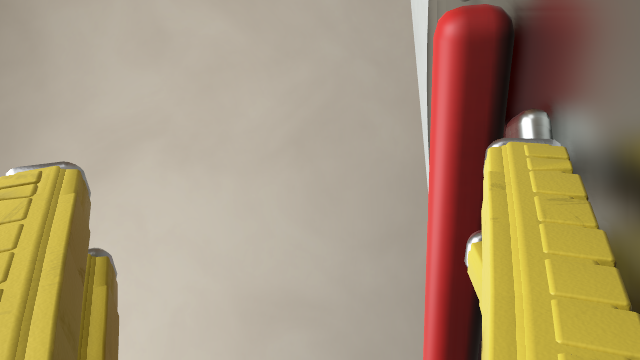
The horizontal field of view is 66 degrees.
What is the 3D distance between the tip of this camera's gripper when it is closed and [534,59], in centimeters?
9.3

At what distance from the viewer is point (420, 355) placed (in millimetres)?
1370

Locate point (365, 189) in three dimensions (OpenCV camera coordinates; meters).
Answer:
(0.133, 0.028, 1.438)

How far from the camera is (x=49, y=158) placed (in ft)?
4.935

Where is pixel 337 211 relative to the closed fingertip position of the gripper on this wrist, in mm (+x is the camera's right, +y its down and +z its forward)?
(60, 81, 1288)

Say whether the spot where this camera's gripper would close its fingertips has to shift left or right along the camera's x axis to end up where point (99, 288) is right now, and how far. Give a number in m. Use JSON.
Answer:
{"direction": "left", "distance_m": 0.052}

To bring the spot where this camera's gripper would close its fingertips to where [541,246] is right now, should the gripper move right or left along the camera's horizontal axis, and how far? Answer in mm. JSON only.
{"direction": "right", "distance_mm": 51}

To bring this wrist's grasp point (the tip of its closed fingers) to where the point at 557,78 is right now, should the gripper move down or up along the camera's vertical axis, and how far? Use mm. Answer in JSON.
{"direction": "up", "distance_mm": 40}

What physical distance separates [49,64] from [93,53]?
0.471ft

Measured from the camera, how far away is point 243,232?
4.731 feet

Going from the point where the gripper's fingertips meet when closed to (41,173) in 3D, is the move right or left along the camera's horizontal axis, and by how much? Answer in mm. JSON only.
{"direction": "left", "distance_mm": 64}

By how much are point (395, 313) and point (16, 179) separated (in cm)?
135.0

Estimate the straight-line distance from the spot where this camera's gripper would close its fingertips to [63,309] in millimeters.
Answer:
69

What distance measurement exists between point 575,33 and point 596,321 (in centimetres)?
8.5

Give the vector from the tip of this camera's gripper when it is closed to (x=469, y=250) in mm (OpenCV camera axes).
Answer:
(54, 10, 3)

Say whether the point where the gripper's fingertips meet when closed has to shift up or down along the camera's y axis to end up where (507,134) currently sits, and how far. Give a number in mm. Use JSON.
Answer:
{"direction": "up", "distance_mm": 26}

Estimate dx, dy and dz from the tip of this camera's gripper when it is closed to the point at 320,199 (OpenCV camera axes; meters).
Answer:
(0.010, 0.046, 1.296)

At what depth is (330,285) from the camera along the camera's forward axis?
140.8 centimetres

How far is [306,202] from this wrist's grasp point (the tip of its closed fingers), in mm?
1298

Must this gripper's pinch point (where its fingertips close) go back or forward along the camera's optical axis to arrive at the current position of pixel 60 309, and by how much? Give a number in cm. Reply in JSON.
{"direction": "back", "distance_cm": 5.8}
